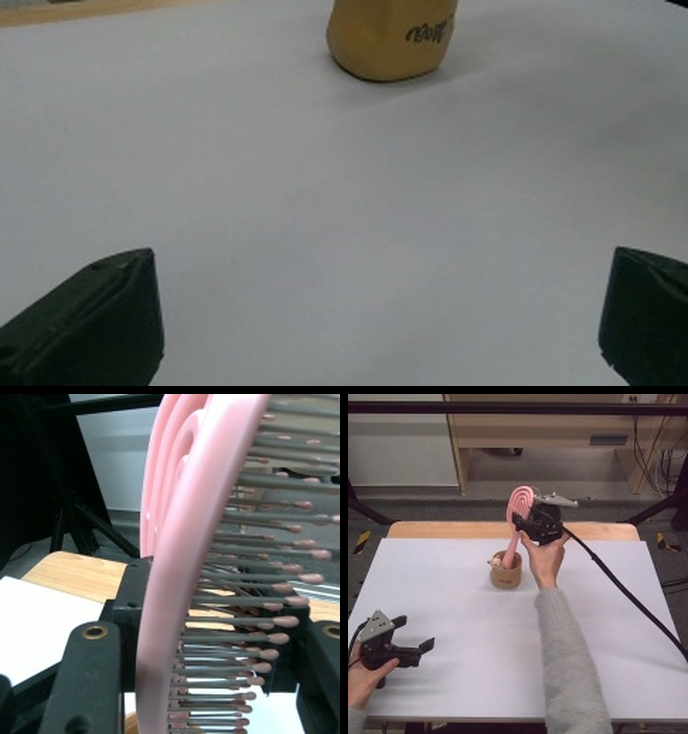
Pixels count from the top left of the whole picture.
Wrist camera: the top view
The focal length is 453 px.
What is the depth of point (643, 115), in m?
0.30
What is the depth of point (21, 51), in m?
0.28
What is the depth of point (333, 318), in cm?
16.6
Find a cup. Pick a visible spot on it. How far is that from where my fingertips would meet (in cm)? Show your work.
Where the fingertips would meet: at (371, 266), depth ~ 11.4 cm
Cup: at (393, 30), depth ~ 27.3 cm
Ahead = object depth - fingertip depth = 27.3 - 11.4 = 15.9 cm
Right of the fingertips ~ 2.7 cm
Down from the fingertips ~ -13.3 cm
Distance = sqrt(ahead**2 + right**2 + down**2) = sqrt(15.9**2 + 2.7**2 + (-13.3)**2) = 20.9 cm
